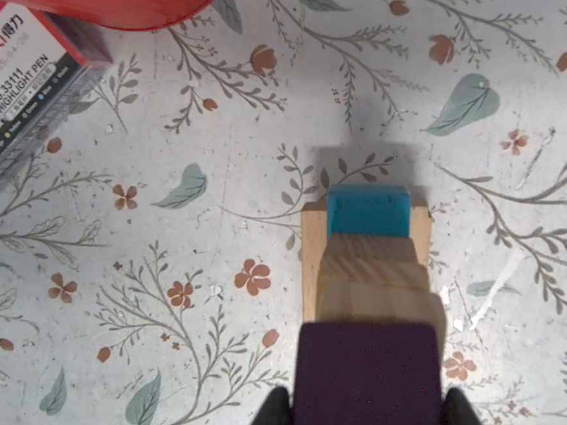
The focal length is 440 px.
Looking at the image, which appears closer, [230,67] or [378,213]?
[378,213]

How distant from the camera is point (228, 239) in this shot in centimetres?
21.4

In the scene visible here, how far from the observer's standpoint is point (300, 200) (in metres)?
0.202

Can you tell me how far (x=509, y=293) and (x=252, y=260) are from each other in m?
0.120

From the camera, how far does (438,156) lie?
18.2cm

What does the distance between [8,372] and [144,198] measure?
11.3 cm

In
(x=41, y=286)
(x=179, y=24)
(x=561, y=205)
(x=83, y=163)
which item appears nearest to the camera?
(x=561, y=205)

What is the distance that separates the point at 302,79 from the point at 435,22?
0.061m

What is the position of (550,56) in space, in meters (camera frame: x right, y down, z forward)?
(0.112, -0.061, 0.161)

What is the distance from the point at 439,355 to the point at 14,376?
239 millimetres

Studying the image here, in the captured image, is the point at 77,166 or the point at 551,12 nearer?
the point at 551,12

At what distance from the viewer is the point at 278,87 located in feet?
0.630

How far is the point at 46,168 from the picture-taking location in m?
0.226

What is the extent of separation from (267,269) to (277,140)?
0.187 feet

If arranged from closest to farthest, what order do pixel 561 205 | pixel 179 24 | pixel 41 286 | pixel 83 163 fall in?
pixel 561 205
pixel 179 24
pixel 83 163
pixel 41 286

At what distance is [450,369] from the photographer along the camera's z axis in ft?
0.667

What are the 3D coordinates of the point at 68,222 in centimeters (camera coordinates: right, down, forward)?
(-9.7, 0.3, 23.0)

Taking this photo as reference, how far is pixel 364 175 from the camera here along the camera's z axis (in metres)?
0.192

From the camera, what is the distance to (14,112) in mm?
203

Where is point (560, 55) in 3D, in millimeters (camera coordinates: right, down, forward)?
(116, -62, 160)

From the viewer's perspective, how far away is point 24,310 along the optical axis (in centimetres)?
24.7

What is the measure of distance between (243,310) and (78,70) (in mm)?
121

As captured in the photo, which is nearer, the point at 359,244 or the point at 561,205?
the point at 359,244
